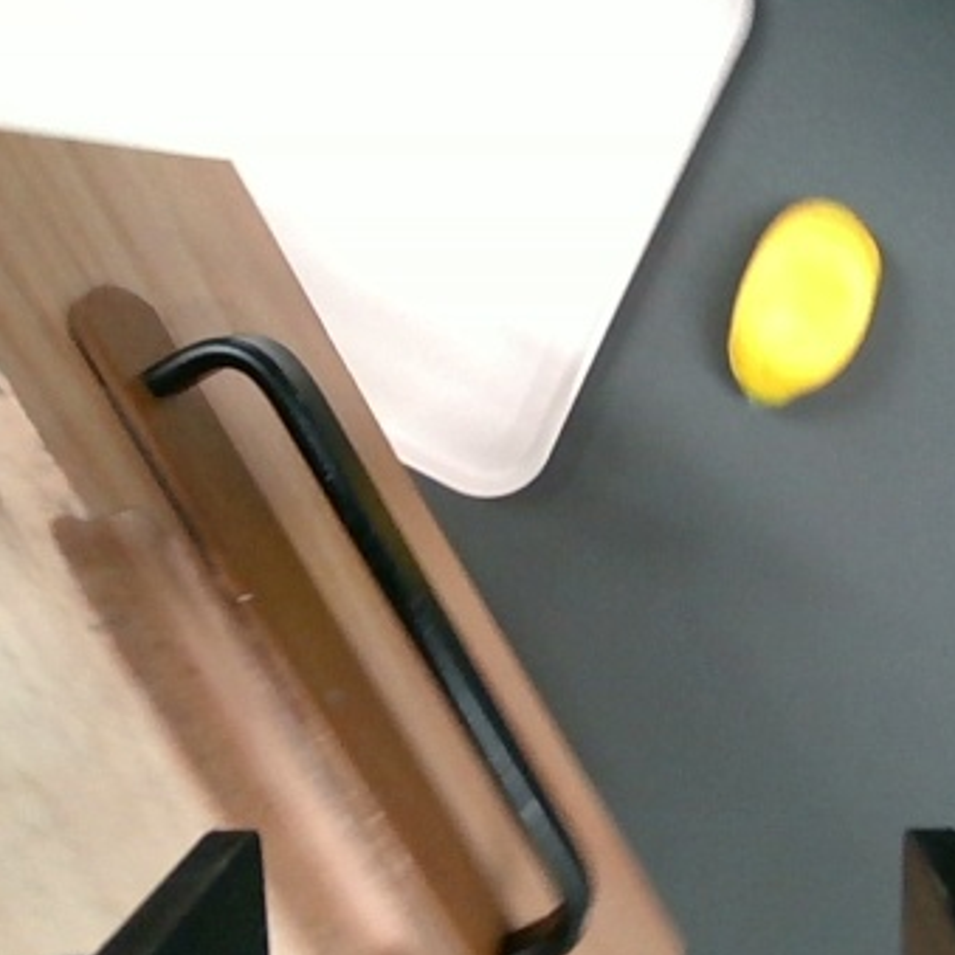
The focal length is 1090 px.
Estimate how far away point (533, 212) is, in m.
0.478
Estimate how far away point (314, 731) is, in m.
0.222
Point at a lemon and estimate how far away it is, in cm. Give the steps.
Location: (807, 294)
Endpoints: (771, 404), (838, 203)
Size in the image = √((838 - 771)² + (404 - 203)²) = 212 px
True size ≈ 8.5 cm
Depth = focal length · true size / size in the image = 1090 · 8.5 / 212 = 43.7 cm
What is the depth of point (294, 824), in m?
0.208
